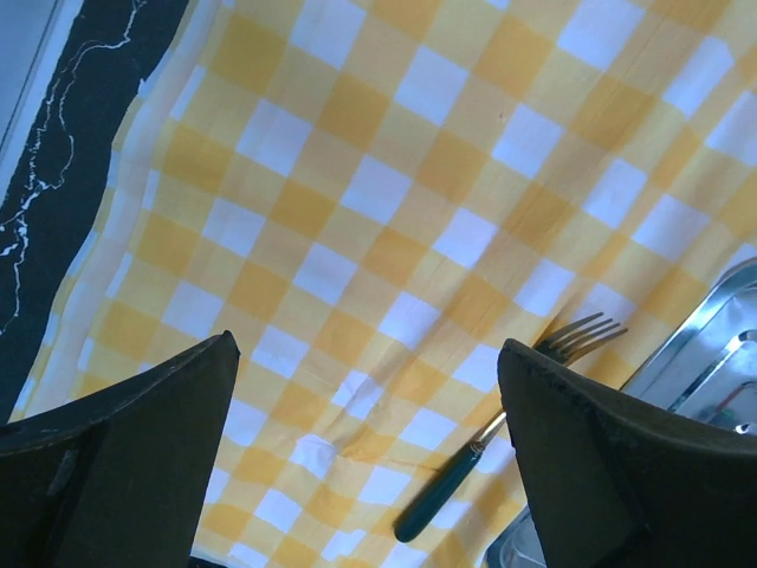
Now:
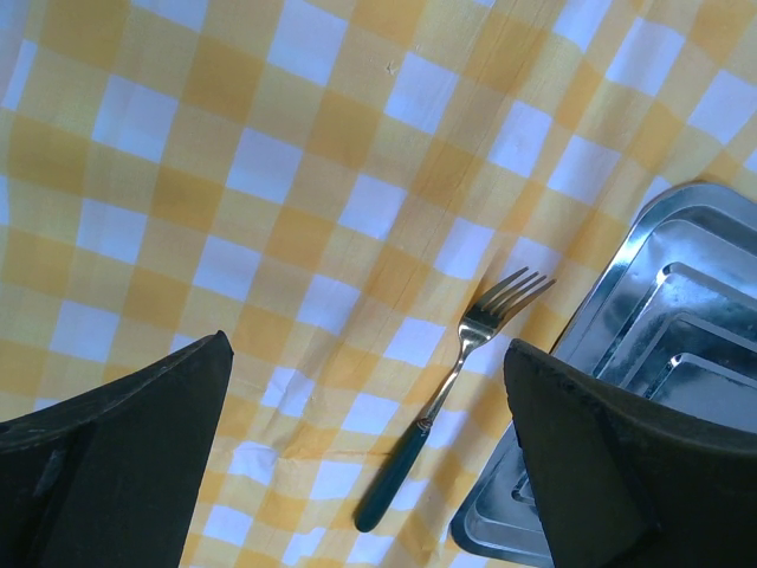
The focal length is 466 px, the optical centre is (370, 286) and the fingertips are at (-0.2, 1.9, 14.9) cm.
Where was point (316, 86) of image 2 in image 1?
[433, 125]
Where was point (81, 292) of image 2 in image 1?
[196, 276]
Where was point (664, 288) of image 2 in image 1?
[738, 353]
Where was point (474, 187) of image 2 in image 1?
[564, 232]
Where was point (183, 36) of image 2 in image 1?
[326, 72]
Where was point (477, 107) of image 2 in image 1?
[577, 159]
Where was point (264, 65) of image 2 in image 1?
[390, 103]
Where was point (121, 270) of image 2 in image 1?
[233, 261]
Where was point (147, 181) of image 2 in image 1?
[273, 190]
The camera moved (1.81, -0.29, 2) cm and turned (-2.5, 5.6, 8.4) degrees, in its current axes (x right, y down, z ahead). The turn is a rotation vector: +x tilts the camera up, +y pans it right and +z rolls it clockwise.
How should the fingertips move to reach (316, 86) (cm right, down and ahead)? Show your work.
In image 1: (433, 125)
Lens distortion: small
Without the rotation = (433, 125) rotated by (2.5, -5.6, -8.4) degrees = (362, 99)
Parallax in x = 362 - 316 = 46 px
Pixels from centre = 362 - 370 = -8 px
Depth = (focal length * move right - pixels from centre * move ahead) / parallax = (466 * 1.81 - (-8) * 2) / 46 = (843.46 - (-16)) / 46 = 859.46 / 46 = 18.7 cm
Right of the camera = (x - centre x) * depth / focal length = (316 - 370) * 18.7 / 466 = -2.2 cm
Down from the camera = (y - centre y) * depth / focal length = (86 - 286) * 18.7 / 466 = -8.0 cm
Offset = (right, down, depth) - fingertips = (-2.2, -8.0, 18.7) - (-0.2, 1.9, 14.9) = (-2.0, -9.9, 3.8) cm
Between the fingers? no
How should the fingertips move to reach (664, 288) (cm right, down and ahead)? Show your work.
In image 1: (738, 353)
Lens distortion: small
Without the rotation = (738, 353) rotated by (2.5, -5.6, -8.4) degrees = (672, 281)
Parallax in x = 672 - 664 = 8 px, too small to triangulate
Depth ≈ 24.6 cm
Right of the camera ≈ 15.8 cm
Down from the camera ≈ 0.1 cm
Offset = (right, down, depth) - fingertips = (15.8, 0.1, 24.6) - (-0.2, 1.9, 14.9) = (16.0, -1.8, 9.7) cm
Between the fingers? no
